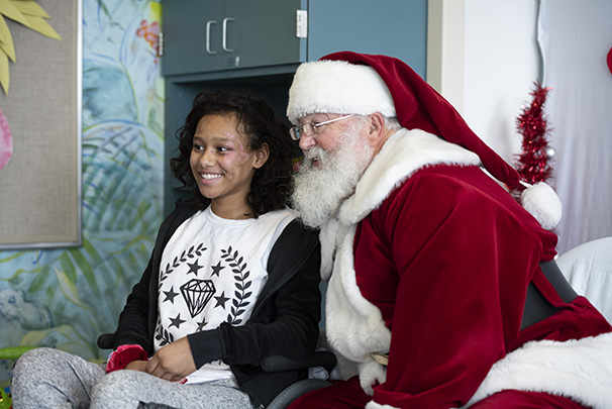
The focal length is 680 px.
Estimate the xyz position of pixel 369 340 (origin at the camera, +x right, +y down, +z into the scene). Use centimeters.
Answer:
(14, 31, 154)

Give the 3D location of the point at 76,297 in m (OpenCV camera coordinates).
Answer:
(-1.06, 0.43, 3.14)

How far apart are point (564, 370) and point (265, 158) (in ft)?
3.53

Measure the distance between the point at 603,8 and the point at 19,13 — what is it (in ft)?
8.52

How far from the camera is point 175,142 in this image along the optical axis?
3367 millimetres

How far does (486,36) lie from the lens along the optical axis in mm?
3305

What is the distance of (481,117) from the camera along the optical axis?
3.30 meters

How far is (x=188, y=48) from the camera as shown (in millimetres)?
3244

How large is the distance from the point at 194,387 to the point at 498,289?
2.56ft

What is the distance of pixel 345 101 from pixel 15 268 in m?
1.94

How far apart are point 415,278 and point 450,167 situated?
0.96 ft

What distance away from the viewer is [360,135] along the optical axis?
168 cm

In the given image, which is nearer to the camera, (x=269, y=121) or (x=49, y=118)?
(x=269, y=121)

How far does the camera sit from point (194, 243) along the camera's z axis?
2.04 metres

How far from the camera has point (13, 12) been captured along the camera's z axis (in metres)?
2.88

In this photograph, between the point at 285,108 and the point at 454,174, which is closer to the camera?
the point at 454,174

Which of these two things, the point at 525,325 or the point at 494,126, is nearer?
the point at 525,325

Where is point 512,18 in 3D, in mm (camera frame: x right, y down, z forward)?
(1026, -923, 3375)

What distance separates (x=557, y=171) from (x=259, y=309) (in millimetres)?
2040

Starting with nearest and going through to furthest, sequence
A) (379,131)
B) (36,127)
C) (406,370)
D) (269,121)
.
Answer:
(406,370) < (379,131) < (269,121) < (36,127)

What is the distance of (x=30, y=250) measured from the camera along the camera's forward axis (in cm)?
299

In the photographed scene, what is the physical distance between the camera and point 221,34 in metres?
3.07

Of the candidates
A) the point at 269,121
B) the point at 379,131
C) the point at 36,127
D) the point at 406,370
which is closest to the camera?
the point at 406,370
